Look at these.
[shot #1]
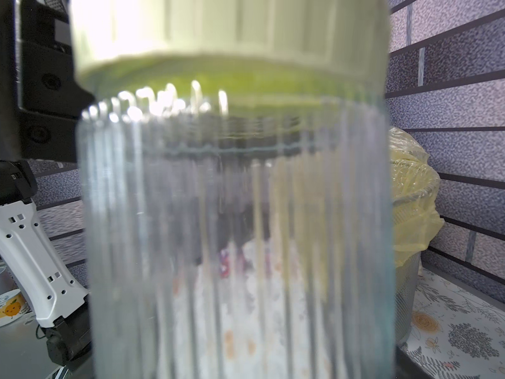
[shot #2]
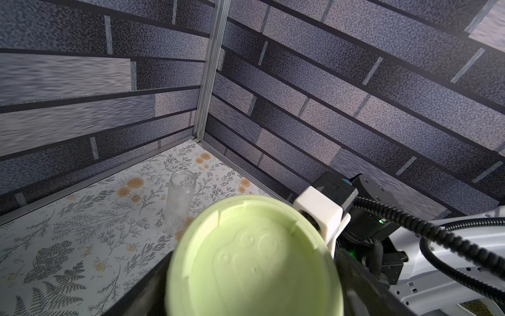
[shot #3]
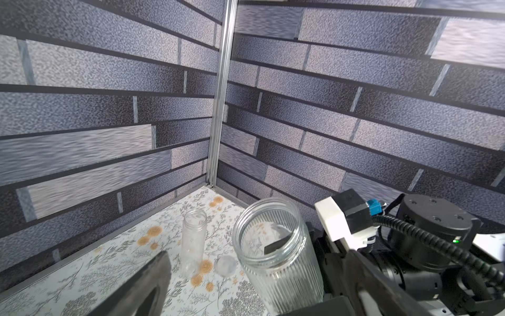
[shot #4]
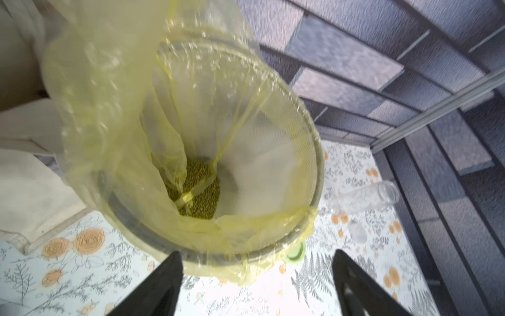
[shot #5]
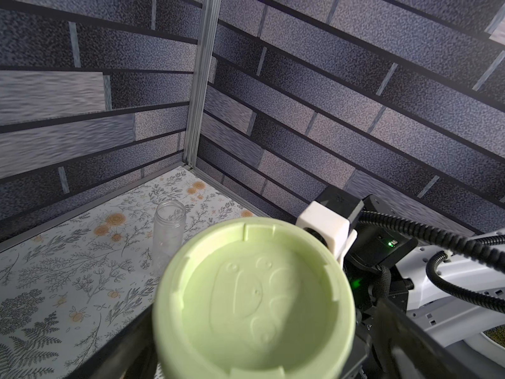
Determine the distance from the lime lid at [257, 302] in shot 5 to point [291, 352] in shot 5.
19 mm
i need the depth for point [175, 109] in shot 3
628 mm
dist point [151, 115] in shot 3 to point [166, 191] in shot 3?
291 mm
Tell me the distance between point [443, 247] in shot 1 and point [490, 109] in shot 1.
290 mm
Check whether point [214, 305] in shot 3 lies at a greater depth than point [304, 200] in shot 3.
No
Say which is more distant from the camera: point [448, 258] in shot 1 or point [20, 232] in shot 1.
Point [448, 258] in shot 1
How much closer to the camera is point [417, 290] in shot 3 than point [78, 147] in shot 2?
257 mm
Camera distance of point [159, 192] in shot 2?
536 mm
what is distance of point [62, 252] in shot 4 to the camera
280 mm
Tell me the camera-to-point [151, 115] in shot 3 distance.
556 mm
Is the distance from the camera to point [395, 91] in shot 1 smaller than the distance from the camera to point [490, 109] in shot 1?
No
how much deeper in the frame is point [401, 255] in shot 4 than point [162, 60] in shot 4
393 mm
